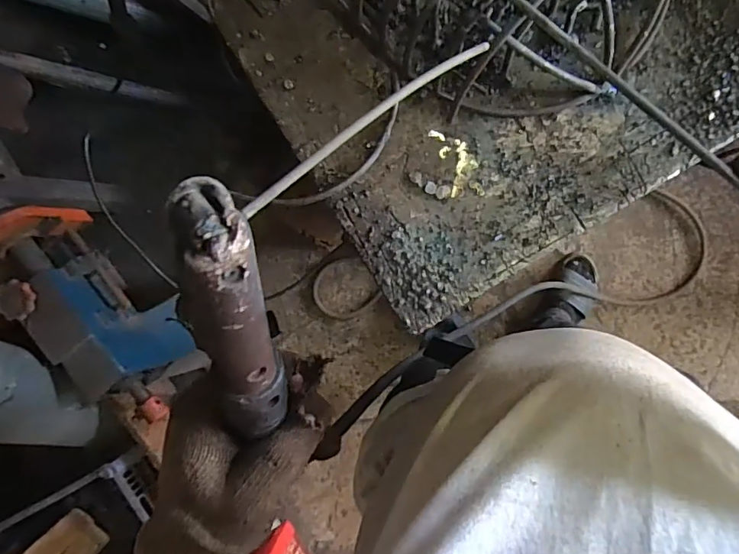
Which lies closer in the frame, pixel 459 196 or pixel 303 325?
pixel 459 196

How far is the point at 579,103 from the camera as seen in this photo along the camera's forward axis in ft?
1.081

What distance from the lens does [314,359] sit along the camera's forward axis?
0.315 m

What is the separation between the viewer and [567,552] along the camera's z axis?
0.708 feet

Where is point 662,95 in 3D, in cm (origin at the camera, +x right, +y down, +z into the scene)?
(20.3, -12.5, 32.1)

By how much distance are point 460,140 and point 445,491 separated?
222mm

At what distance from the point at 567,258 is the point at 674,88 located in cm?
91.0

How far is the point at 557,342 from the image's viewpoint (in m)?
0.330

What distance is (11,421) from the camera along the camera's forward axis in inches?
38.26

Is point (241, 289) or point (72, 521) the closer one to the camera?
point (241, 289)

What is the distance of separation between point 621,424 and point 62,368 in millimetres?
986

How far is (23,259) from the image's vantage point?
98.0 cm

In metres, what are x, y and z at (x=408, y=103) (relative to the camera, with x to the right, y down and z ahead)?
(0.028, -0.123, 0.345)

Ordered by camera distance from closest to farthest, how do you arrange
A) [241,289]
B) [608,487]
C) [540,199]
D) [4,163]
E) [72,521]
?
[241,289], [608,487], [540,199], [4,163], [72,521]

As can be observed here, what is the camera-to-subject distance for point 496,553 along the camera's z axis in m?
0.221

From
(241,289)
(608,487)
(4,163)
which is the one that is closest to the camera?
(241,289)

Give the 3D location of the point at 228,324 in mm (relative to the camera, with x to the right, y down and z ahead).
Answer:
(-55, 18, 212)

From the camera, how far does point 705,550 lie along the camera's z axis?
20.6 cm

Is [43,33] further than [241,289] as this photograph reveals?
Yes

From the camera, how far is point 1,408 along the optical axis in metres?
0.935

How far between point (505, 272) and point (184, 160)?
1.163 m

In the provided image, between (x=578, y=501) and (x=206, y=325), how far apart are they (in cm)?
116.1

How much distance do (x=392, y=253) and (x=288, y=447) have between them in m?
0.142
